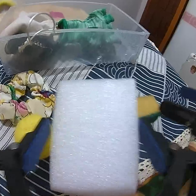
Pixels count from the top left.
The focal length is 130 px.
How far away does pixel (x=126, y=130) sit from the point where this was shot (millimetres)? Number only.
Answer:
105
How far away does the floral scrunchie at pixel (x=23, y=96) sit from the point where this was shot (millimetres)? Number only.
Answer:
166
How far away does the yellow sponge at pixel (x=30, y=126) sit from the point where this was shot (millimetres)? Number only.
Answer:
117
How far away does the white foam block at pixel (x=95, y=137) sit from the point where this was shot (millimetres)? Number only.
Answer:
103
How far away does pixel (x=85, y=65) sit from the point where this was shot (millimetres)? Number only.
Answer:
225
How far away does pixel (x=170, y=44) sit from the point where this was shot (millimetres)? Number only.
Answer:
1150
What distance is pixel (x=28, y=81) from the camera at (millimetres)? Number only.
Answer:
167
